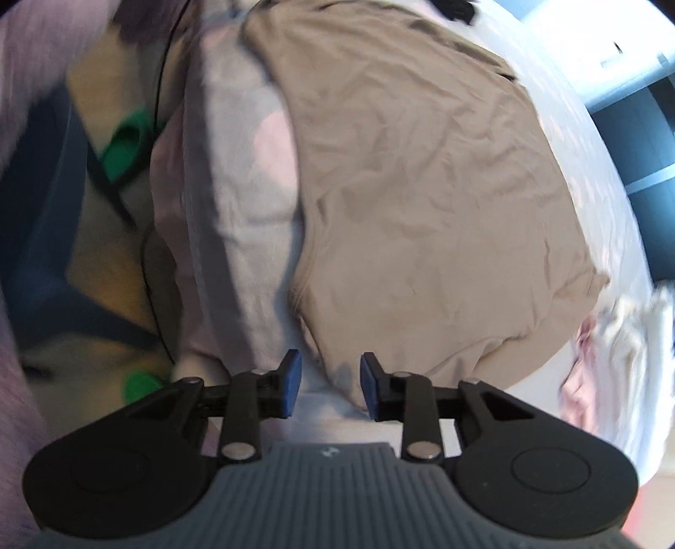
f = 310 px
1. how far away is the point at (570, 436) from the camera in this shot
~0.050 metres
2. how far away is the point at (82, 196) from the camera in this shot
~0.190 metres
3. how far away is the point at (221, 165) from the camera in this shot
~0.193 metres
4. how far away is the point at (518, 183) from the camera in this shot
~0.334 metres
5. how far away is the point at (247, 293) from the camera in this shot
~0.186 metres
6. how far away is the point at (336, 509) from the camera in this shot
~0.041 metres
